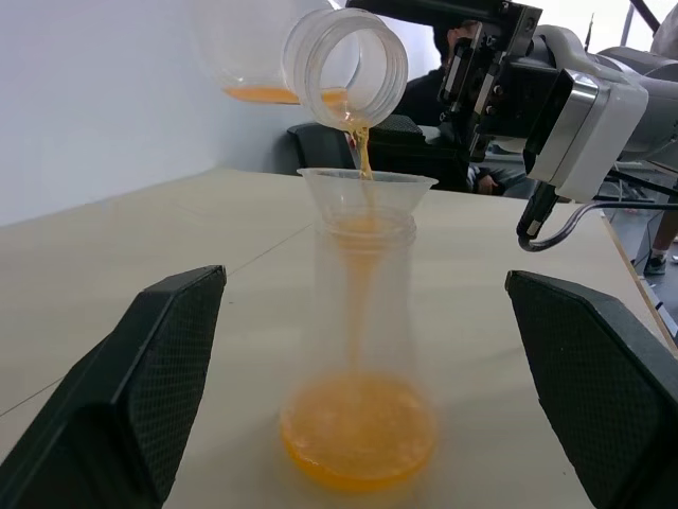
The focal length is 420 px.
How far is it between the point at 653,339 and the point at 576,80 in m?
0.127

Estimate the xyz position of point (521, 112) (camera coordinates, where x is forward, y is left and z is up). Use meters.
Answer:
(0.172, -0.075, 0.059)

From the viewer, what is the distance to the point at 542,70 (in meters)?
0.163

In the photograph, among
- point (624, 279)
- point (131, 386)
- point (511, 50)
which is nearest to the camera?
point (131, 386)

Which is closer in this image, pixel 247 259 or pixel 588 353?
pixel 588 353

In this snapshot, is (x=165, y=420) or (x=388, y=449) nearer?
(x=165, y=420)

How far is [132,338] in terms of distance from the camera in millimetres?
64

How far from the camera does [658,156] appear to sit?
0.226 metres

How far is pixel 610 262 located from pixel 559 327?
48.2 centimetres

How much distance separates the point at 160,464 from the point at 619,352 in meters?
0.074

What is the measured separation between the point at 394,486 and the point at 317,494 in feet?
0.127

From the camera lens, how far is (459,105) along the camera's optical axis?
0.186 meters

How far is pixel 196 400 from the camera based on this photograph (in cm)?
8.0

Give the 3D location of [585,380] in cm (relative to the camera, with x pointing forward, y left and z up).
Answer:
(7.1, -4.2, -2.1)

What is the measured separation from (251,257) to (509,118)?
1.135 ft

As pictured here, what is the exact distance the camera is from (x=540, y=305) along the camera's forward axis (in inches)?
3.41

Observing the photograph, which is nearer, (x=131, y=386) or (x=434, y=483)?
(x=131, y=386)

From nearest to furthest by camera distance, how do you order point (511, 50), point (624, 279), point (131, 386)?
point (131, 386), point (511, 50), point (624, 279)

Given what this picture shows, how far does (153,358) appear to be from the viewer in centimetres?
6.3

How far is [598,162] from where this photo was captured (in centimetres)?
16.5

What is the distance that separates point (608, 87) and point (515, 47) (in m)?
0.039

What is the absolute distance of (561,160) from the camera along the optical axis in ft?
0.564

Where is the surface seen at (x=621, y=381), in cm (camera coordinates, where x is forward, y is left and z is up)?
(6.3, -4.3, -1.9)
